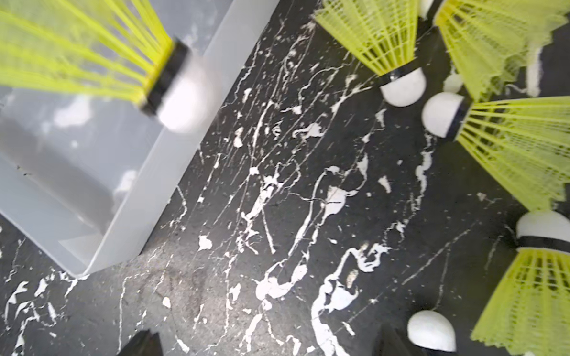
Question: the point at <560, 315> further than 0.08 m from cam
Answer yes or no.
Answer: yes

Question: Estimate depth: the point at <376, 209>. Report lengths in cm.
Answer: It's about 22.6 cm away.

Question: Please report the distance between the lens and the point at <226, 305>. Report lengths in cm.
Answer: The depth is 23.6 cm.

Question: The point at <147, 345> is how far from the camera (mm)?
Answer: Looks like 84 mm.

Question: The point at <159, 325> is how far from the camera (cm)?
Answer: I'd say 24.2 cm.

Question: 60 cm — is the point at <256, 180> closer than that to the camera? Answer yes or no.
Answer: yes

